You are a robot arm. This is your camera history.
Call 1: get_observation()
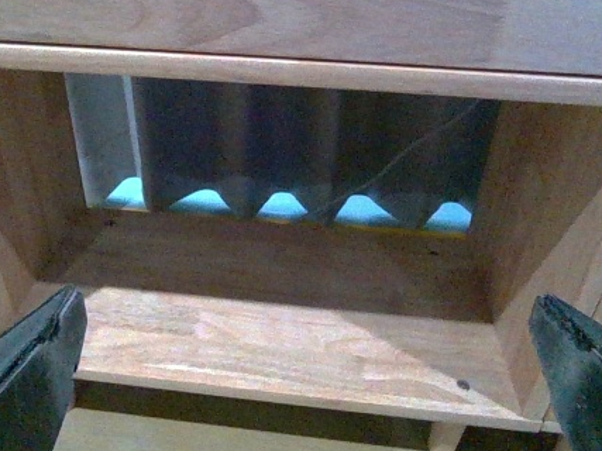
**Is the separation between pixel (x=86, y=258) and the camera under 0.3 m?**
no

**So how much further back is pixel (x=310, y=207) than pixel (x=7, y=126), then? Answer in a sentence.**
The depth gap between pixel (x=7, y=126) and the farther pixel (x=310, y=207) is 0.292 m.

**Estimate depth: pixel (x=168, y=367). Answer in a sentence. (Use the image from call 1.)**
Relative to the camera, pixel (x=168, y=367) sits at a depth of 0.582 m.

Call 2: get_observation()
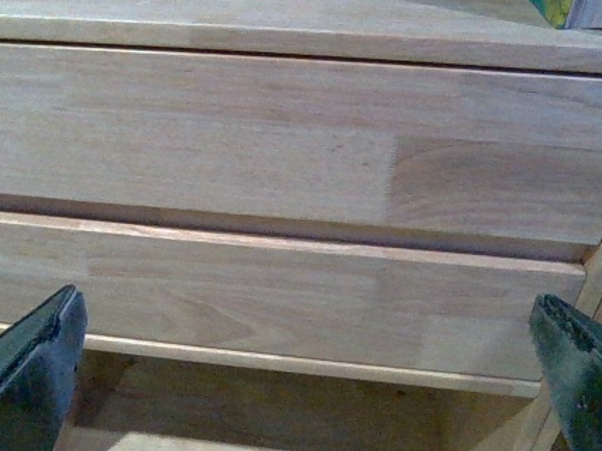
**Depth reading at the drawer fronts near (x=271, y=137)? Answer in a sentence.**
The distance from the camera to the drawer fronts near (x=271, y=137) is 0.402 m.

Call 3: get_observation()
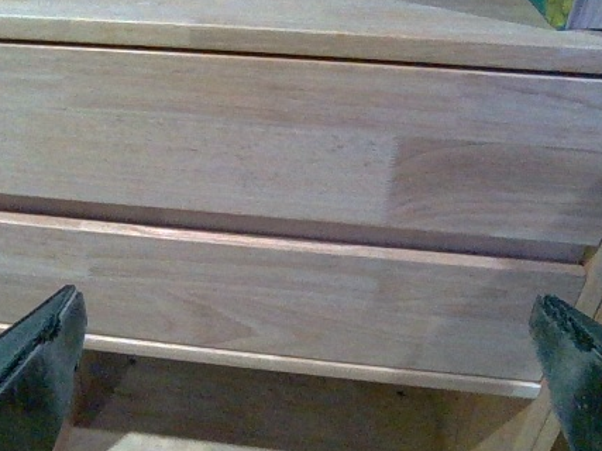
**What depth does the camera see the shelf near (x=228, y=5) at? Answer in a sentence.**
The shelf near (x=228, y=5) appears at a camera distance of 0.409 m.

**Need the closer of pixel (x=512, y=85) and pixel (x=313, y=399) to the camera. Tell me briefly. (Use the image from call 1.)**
Depth-wise, of pixel (x=512, y=85) and pixel (x=313, y=399), the nearer is pixel (x=512, y=85).

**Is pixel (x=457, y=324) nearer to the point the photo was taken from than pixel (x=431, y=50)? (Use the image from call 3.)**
no

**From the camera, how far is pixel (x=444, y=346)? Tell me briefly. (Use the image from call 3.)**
The distance from the camera to pixel (x=444, y=346) is 0.515 m.

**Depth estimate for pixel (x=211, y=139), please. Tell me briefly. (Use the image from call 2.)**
Along the camera's viewing axis, pixel (x=211, y=139) is 0.406 m out.

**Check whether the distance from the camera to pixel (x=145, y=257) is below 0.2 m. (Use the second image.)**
no

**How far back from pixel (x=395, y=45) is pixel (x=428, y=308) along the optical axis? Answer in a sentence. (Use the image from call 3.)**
Measured from the camera, pixel (x=428, y=308) sits behind pixel (x=395, y=45) by 0.127 m.

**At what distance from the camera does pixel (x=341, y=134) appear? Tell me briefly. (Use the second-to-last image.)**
Pixel (x=341, y=134) appears at a camera distance of 0.398 m.

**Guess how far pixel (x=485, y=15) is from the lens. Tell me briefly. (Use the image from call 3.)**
The camera sees pixel (x=485, y=15) at a depth of 0.417 m.

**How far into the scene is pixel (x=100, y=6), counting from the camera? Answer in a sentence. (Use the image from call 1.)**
The distance from the camera to pixel (x=100, y=6) comes out to 0.356 m.

